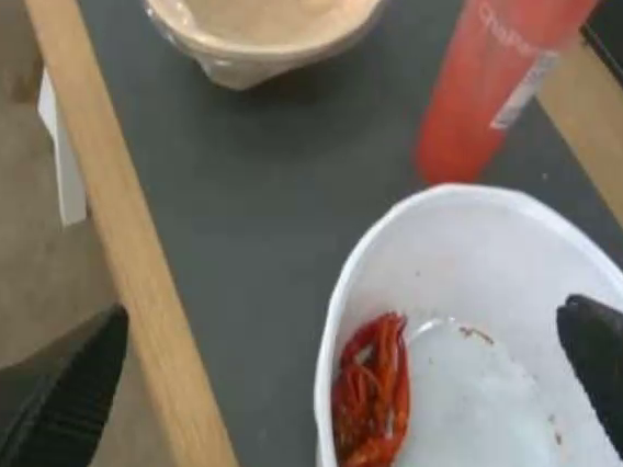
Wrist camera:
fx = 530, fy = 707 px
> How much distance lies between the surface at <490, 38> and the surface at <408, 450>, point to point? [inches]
8.4 inches
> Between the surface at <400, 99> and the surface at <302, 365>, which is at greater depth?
the surface at <400, 99>
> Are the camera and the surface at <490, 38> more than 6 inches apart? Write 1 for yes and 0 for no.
1
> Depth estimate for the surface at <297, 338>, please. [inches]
14.5 inches
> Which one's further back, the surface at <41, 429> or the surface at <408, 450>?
the surface at <408, 450>
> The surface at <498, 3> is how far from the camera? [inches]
13.7 inches
